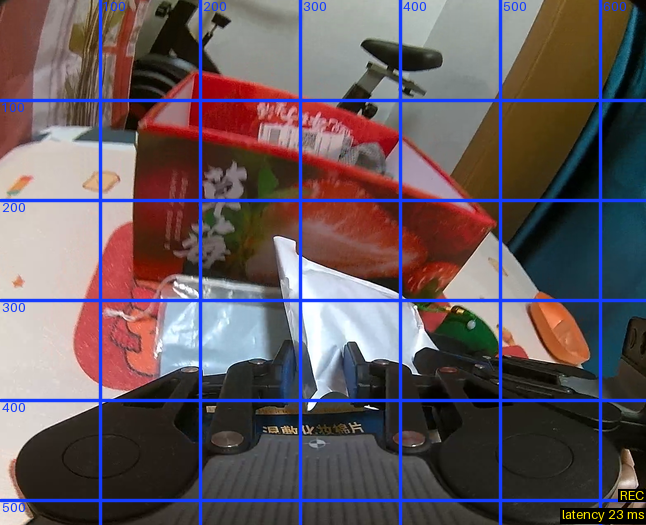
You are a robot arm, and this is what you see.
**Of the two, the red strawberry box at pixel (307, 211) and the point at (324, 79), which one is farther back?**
the point at (324, 79)

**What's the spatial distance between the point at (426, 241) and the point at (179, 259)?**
20.4 centimetres

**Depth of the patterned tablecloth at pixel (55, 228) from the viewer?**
21.1 centimetres

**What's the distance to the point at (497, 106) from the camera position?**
61.9 centimetres

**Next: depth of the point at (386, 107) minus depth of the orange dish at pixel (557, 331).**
76.2 centimetres

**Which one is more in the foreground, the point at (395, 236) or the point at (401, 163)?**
the point at (395, 236)

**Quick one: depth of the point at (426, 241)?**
25.9 centimetres

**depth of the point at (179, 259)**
21.5 centimetres

